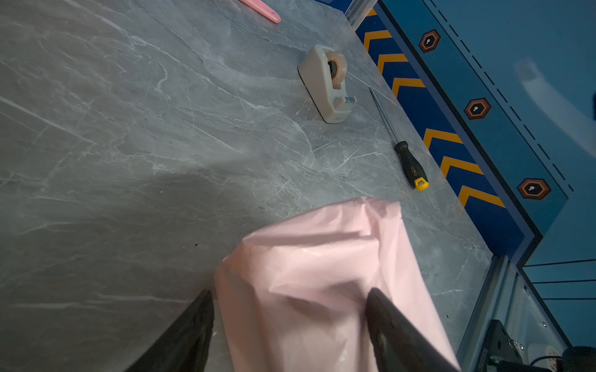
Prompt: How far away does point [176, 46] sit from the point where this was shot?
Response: Roughly 26.5 cm from the viewpoint.

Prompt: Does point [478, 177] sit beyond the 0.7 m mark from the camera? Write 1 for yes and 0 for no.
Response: 0

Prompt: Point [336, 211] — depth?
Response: I'd say 10.6 cm.

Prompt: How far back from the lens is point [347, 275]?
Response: Close to 9.2 cm.

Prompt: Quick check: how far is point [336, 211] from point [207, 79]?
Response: Around 24.8 cm, point to point.

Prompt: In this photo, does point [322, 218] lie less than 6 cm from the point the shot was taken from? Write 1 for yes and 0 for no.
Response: 0

